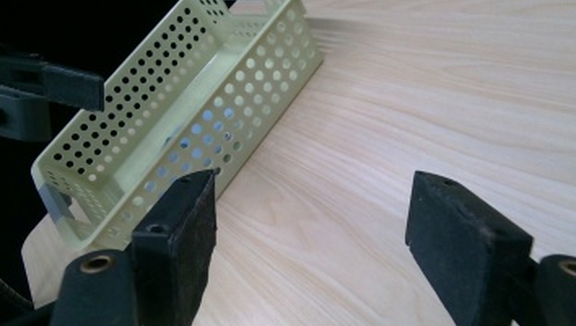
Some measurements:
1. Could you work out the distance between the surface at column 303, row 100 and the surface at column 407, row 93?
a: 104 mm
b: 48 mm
a
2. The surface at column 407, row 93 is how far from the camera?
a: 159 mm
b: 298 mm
b
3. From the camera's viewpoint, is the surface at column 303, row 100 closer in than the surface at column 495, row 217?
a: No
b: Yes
a
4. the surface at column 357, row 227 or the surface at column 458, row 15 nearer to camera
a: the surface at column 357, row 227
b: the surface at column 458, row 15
a
